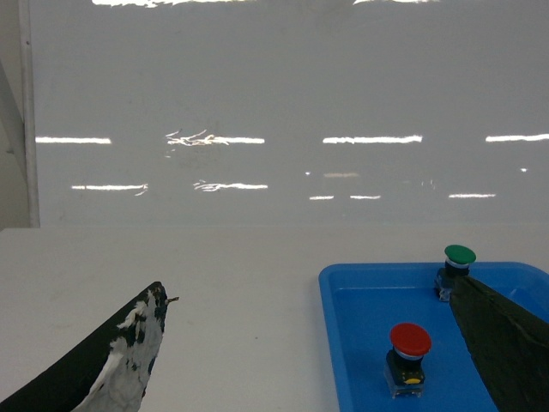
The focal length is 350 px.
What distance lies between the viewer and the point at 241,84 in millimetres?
640

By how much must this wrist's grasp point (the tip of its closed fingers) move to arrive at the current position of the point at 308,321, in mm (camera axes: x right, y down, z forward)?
(26, 116, 348)

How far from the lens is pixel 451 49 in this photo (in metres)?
0.63

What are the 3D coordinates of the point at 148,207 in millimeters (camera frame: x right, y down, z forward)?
(-259, -16, 670)

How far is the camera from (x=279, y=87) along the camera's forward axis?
0.64 meters

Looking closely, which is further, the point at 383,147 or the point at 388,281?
the point at 383,147

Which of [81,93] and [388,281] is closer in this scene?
[388,281]

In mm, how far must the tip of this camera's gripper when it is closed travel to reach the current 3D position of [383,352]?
348

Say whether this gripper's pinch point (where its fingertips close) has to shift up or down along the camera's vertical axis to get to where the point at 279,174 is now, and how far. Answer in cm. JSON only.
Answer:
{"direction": "up", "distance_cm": 10.1}

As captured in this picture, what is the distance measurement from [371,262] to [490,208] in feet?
1.00

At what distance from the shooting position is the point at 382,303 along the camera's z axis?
18.60 inches

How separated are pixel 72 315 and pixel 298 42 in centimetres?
57.4

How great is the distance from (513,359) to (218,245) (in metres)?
0.56

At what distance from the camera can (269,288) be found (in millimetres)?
508

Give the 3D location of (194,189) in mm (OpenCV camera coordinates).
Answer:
(-170, -51, 668)

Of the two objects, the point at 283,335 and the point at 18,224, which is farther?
the point at 18,224

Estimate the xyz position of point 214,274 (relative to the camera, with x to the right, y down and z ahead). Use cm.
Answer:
(-10.5, 9.2, 54.0)

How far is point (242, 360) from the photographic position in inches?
15.63

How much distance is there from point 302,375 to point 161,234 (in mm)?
386

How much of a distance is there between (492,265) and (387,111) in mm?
328

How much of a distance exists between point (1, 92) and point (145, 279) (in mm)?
453

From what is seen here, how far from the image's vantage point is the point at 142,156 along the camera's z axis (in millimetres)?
659

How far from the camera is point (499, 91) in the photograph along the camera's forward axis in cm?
65.0

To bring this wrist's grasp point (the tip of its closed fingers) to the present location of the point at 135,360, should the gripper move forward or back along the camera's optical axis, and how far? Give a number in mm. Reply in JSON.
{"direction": "back", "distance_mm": 19}

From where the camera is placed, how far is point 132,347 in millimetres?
79

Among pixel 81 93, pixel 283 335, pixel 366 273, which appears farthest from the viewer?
pixel 81 93

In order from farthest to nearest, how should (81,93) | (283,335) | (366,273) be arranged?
(81,93) → (366,273) → (283,335)
